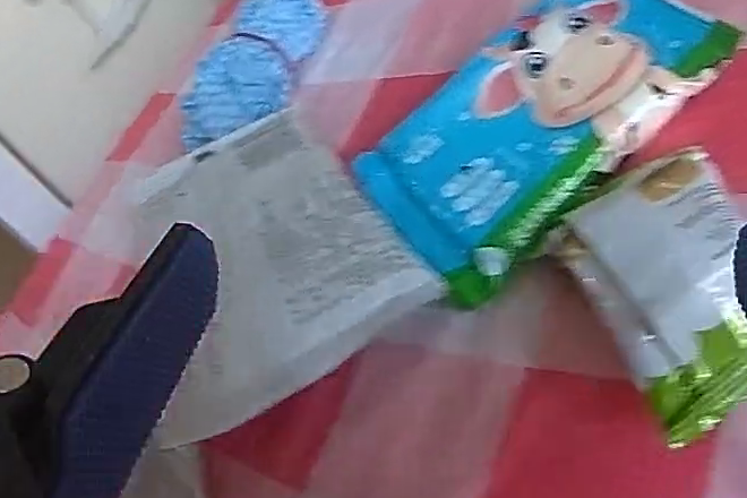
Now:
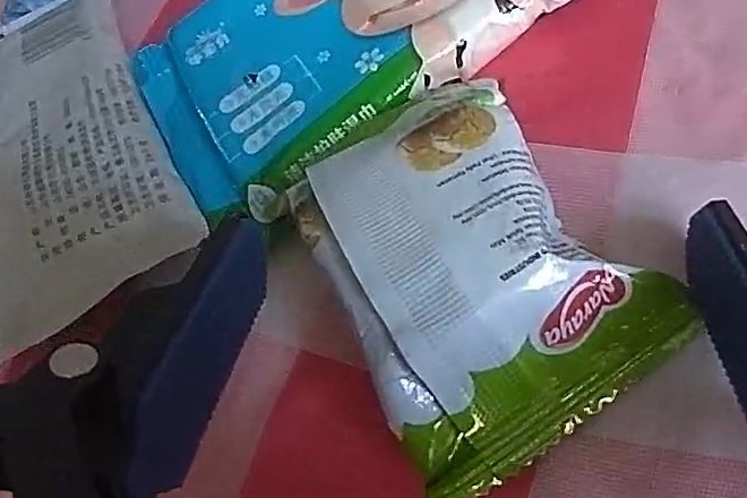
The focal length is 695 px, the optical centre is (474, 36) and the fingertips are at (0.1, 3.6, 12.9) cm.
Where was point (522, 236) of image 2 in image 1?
[724, 231]
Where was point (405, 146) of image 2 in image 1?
[640, 189]
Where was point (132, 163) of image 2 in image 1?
[372, 242]
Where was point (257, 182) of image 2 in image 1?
[485, 245]
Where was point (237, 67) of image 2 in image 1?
[453, 161]
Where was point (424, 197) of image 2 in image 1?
[657, 216]
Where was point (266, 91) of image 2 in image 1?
[481, 177]
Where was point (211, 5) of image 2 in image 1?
[418, 116]
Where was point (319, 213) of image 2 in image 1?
[579, 242]
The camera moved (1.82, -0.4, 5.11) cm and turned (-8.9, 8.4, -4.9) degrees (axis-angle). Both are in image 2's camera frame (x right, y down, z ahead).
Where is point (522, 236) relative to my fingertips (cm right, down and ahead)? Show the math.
Match in image 1: (724, 231)
Lens distortion: too large to triangulate
Estimated depth: about 10.5 cm
Right of the camera = (x - centre x) * depth / focal length = (522 - 474) * 10.5 / 695 = 0.7 cm
Down from the camera = (y - centre y) * depth / focal length = (236 - 36) * 10.5 / 695 = 3.0 cm
Offset = (right, down, depth) - fingertips = (0.7, 3.0, 10.5) - (0.1, 3.6, 12.9) = (0.6, -0.6, -2.4) cm
If I closed now, would that point be between the fingertips? maybe
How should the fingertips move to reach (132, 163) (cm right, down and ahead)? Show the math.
Match in image 1: (372, 242)
Lens distortion: too large to triangulate
Estimated depth: about 15.5 cm
Right of the camera: about -8.4 cm
Down from the camera: about 3.2 cm
Offset = (right, down, depth) - fingertips = (-8.4, 3.2, 15.5) - (0.1, 3.6, 12.9) = (-8.5, -0.4, 2.6) cm
If I closed now, would that point be between the fingertips? no
